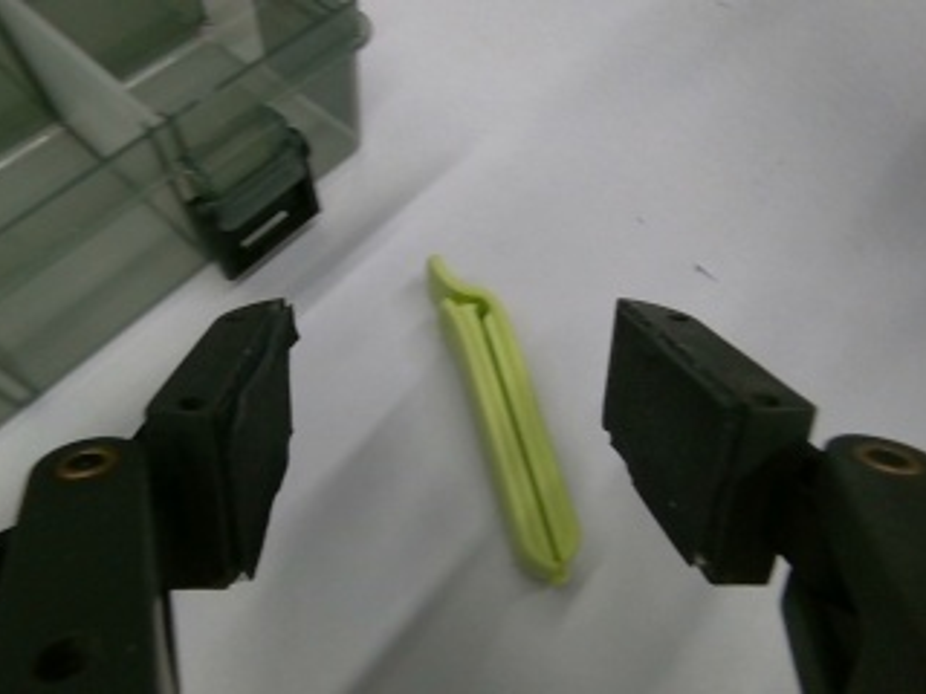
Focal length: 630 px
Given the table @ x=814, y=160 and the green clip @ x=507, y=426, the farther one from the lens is the table.
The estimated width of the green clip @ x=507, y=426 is 1.1cm.
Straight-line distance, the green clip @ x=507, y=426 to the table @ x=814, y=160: 11.5cm.
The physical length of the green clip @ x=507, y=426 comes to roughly 5.8cm.
